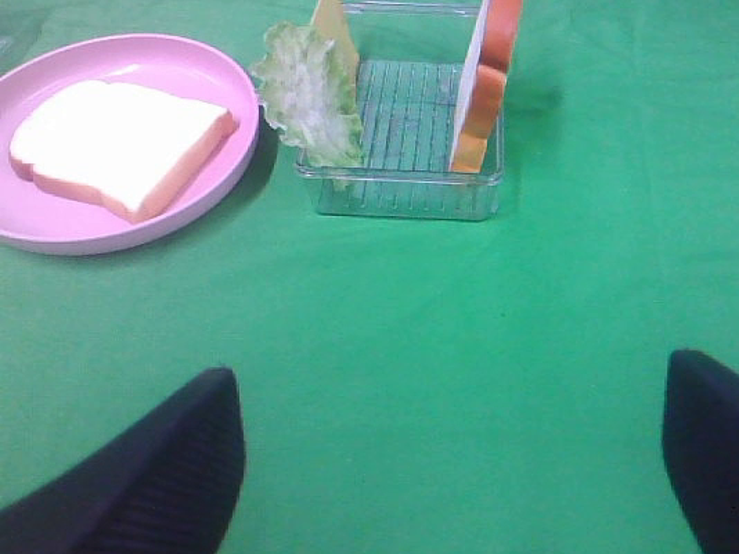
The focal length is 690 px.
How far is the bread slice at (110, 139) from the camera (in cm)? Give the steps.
Actual size ≈ 12.9 cm
Edges: (33, 112), (197, 171)
Apparent size = √((197 - 33)² + (171 - 112)²) = 174 px
Depth = focal length · actual size / apparent size = 690 · 12.9 / 174 = 51.2 cm
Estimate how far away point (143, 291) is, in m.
0.426
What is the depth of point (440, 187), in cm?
44.1
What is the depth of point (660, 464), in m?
0.358
